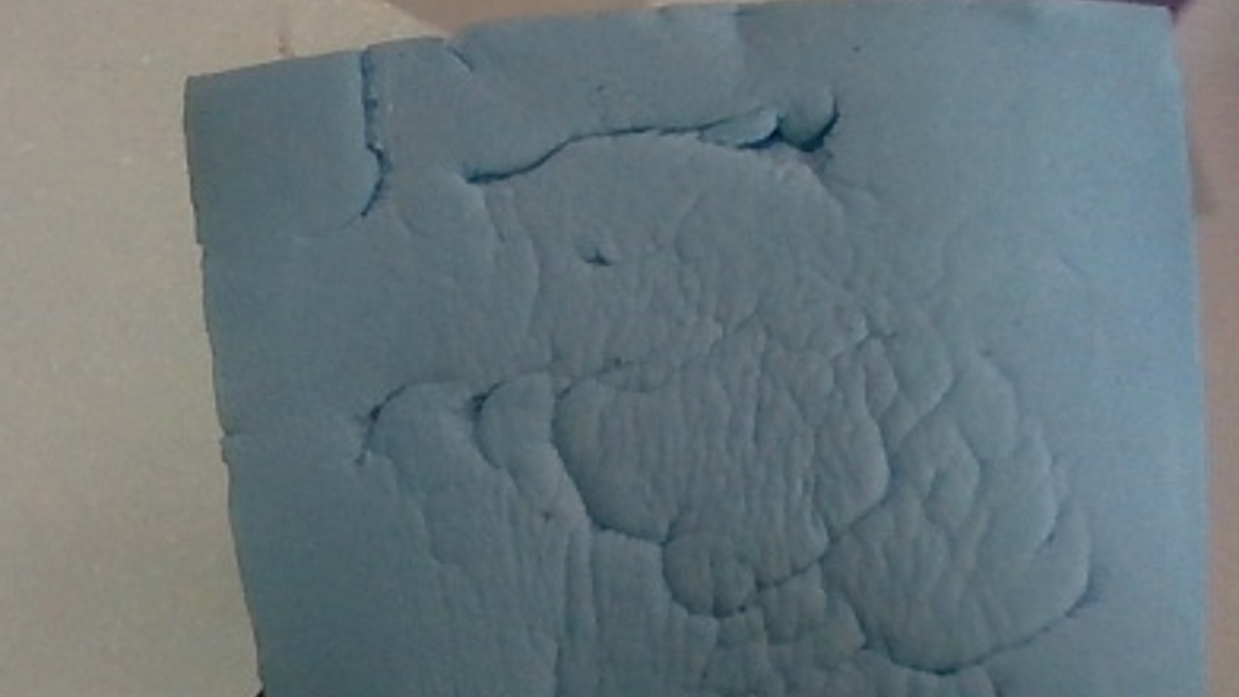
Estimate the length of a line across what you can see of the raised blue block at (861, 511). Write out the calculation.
Physical span: about 5.4 cm
Endpoints: (229, 511), (1205, 511)
Span in the image = 1205 - 229 = 976 px
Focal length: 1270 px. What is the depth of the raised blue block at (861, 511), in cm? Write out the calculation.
Distance from the camera = focal length * physical span / span in the image = 1270 * 5.4 / 976 = 7.0 cm
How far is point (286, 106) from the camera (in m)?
0.07
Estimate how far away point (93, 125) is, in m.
0.27
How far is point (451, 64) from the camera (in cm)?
7.3
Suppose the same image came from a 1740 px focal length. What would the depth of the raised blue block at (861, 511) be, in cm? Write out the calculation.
Distance from the camera = focal length * physical span / span in the image = 1740 * 5.4 / 976 = 9.6 cm
